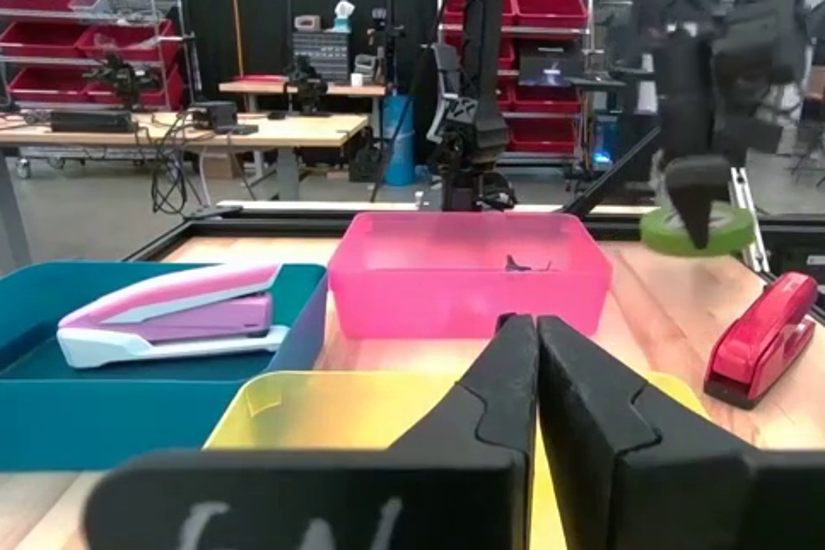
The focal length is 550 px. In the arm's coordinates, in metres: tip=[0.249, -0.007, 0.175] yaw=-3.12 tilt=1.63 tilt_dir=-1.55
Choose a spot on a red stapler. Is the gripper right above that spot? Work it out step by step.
Red stapler: at (762, 344)
Spot straight below the gripper: below the image
Gap right in the image: about 0.202 m
Gap up in the image: about 0.276 m
Image right, in the arm's axes = (cos(yaw), sin(yaw)) = (cos(-3.12), sin(-3.12)) = (-1.000, -0.022)
Image up, in the arm's axes = (-sin(yaw), cos(yaw)) = (0.022, -1.000)
Move = gap right * image right + gap up * image up = 0.202 * (-1.000, -0.022) + 0.276 * (0.022, -1.000) = (-0.196, -0.280) m
Goal = tip + move = (0.249, -0.007) + (-0.196, -0.280) = (0.053, -0.287) m
Length of the move = sqrt((-0.196)^2 + (-0.280)^2) = 0.342 m
Lined up (within 0.02 m)? 0.342 >= 0.02, so no
